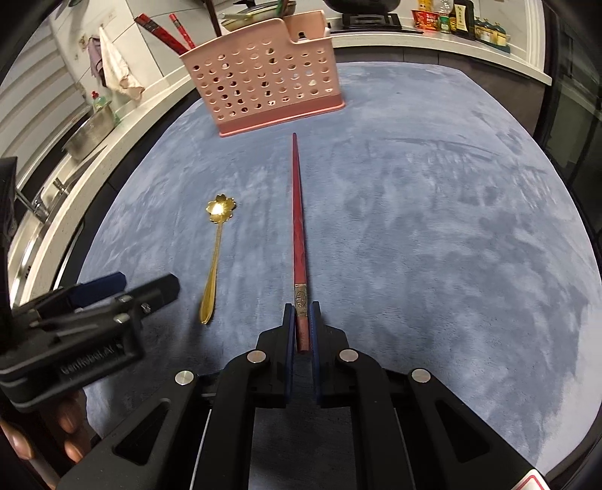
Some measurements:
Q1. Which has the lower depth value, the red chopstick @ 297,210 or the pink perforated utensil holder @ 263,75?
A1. the red chopstick

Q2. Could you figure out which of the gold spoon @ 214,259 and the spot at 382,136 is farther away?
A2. the spot at 382,136

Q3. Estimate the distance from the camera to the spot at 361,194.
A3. 7.2 inches

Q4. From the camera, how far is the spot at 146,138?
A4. 17.4 inches

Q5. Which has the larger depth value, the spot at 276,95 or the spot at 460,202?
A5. the spot at 276,95

